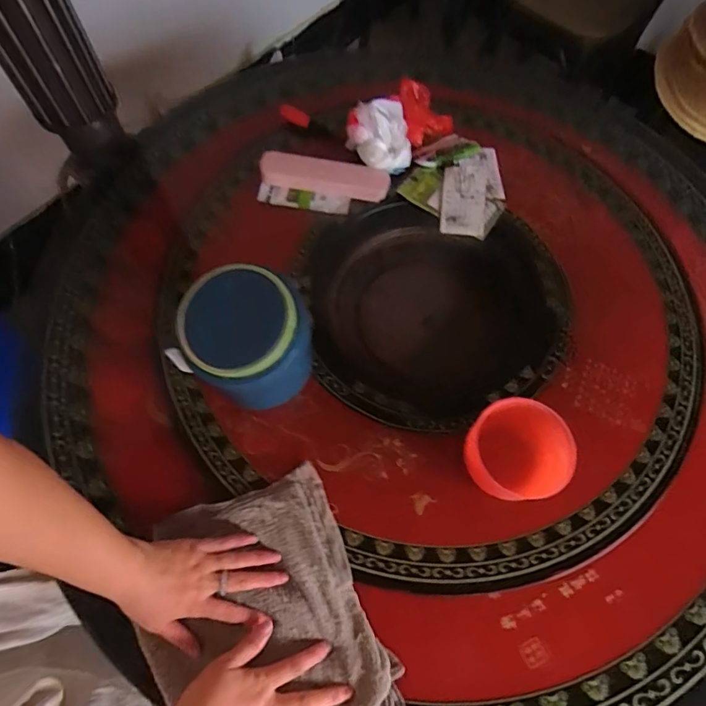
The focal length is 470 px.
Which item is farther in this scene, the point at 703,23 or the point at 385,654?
the point at 703,23

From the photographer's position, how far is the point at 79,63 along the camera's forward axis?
0.709 m

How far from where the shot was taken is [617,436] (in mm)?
603

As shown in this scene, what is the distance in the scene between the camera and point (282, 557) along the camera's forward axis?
1.752 ft

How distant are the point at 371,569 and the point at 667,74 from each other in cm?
135.8

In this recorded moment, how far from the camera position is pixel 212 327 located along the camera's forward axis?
542mm

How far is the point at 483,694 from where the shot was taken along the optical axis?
0.521m

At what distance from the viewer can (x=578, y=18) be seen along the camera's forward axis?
139.0cm

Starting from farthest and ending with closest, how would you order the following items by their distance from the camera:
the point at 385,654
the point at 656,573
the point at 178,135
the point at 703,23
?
the point at 703,23 → the point at 178,135 → the point at 656,573 → the point at 385,654

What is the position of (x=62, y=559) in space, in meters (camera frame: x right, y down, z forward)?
(-0.250, 0.178, 0.408)

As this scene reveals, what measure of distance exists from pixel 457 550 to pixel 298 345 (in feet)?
0.981

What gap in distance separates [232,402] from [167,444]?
0.120 metres

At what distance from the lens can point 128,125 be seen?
109.2cm

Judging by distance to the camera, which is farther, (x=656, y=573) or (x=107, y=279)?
(x=107, y=279)

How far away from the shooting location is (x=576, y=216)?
2.481 ft

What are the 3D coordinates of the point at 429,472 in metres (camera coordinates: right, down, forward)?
(0.093, 0.145, 0.579)

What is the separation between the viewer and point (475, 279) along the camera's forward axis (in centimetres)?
71.6

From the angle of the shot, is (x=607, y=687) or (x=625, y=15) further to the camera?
(x=625, y=15)

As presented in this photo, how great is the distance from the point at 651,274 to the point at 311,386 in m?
0.528

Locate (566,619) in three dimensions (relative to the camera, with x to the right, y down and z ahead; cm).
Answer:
(25.0, 31.2, 55.5)

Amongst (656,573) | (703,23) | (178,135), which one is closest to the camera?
(656,573)

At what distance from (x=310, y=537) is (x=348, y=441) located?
4.75 inches

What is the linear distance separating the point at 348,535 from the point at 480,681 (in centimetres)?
21.3
